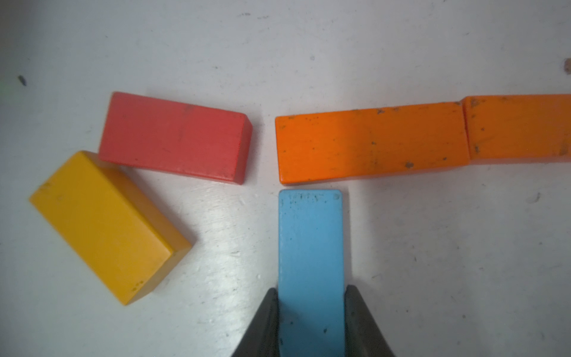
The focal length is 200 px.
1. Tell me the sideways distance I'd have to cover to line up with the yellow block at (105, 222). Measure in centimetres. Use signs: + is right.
-8.7
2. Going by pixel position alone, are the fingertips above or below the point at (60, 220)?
below
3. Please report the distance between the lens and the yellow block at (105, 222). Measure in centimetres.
8.5
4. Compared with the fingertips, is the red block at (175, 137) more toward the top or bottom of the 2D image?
top
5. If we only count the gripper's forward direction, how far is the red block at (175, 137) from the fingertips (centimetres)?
2.8
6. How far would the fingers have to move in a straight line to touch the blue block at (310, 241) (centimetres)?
3.0
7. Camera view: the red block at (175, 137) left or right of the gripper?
left
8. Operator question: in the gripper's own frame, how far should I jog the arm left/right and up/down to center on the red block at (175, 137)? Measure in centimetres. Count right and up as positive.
-6.1, 6.5
